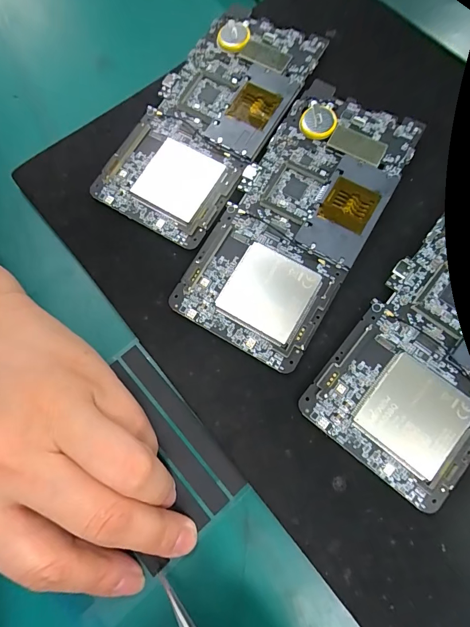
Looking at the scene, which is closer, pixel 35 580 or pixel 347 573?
pixel 35 580

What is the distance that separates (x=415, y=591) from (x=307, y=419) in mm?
81

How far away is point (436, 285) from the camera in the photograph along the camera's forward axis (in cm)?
16.4

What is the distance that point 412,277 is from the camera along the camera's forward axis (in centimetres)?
16.6

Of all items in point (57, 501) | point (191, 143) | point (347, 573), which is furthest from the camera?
point (191, 143)

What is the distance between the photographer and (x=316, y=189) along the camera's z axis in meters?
0.181

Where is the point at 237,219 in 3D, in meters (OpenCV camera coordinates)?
(0.001, -0.050, 0.182)

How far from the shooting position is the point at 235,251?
0.588ft

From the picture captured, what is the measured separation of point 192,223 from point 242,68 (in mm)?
100

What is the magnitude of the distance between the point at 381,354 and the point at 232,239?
9.4 centimetres

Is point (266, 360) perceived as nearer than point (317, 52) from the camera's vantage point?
Yes

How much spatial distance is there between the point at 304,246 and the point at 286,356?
57 mm

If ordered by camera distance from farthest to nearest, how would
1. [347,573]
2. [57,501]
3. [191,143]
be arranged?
[191,143] → [347,573] → [57,501]

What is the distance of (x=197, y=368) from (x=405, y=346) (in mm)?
101

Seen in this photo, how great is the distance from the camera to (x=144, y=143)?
0.197m

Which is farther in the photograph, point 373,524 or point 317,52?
point 317,52

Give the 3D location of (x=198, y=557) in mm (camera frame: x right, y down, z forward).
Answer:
(-17, 113, 158)

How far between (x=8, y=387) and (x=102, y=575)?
0.281 ft

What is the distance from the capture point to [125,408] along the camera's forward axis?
5.59 inches

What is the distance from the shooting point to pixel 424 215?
0.594 feet

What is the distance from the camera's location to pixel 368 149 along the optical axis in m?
0.180

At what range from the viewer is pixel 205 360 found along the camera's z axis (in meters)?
0.171

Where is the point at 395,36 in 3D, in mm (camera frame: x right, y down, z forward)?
(107, -184, 226)
